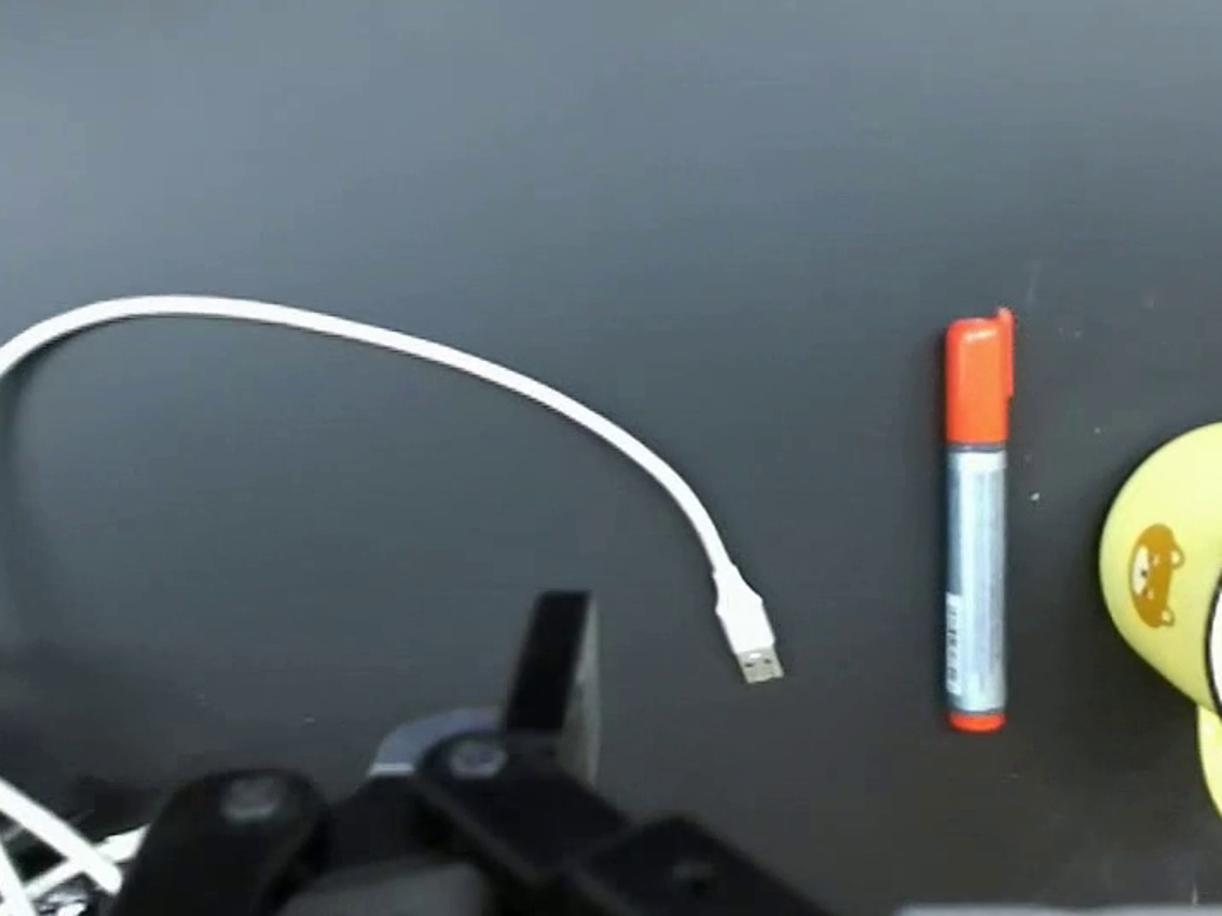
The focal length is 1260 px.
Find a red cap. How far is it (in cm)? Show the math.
Pixel: (978, 341)
Opposite edges: (979, 318), (979, 444)
Span in the image = 444 - 318 = 126 px
True span ≈ 3.7 cm
Distance = focal length * true span / span in the image = 1260 * 3.7 / 126 = 37.0 cm
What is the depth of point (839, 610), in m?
0.402
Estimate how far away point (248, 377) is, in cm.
36.7
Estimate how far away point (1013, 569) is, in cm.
40.6
